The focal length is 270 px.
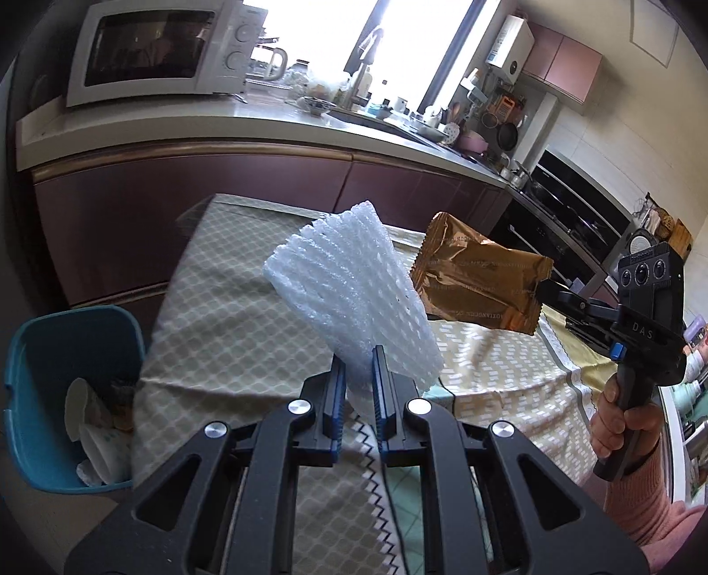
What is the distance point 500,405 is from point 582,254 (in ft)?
5.462

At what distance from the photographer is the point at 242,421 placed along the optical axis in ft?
0.498

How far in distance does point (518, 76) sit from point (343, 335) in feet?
8.437

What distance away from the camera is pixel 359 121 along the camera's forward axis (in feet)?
3.384

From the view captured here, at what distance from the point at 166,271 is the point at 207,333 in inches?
17.27

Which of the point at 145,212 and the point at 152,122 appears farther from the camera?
the point at 145,212

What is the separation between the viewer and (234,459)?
0.199 feet

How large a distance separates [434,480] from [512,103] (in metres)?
2.537

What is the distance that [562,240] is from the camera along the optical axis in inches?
53.90

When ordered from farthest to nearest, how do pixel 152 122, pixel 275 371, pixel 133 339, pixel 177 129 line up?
pixel 177 129 > pixel 152 122 > pixel 133 339 > pixel 275 371

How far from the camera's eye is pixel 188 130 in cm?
33.8

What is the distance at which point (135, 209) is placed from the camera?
1.186 feet

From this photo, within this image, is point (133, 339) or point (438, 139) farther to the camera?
point (438, 139)

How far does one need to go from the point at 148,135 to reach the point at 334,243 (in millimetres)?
428

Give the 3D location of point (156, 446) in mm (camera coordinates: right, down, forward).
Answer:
(-120, 96, 112)

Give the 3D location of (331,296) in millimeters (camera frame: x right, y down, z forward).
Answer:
(-9, 4, 107)

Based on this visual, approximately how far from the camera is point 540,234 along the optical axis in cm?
146.9

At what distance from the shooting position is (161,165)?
0.345 metres

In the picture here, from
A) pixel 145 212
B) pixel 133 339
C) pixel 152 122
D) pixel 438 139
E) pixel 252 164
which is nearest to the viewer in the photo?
pixel 133 339

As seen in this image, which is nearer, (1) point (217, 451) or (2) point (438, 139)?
(1) point (217, 451)

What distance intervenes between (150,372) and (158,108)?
0.473 metres

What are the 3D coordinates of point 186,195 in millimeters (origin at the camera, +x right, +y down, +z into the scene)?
(-313, -171, 422)

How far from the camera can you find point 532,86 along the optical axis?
142.7cm
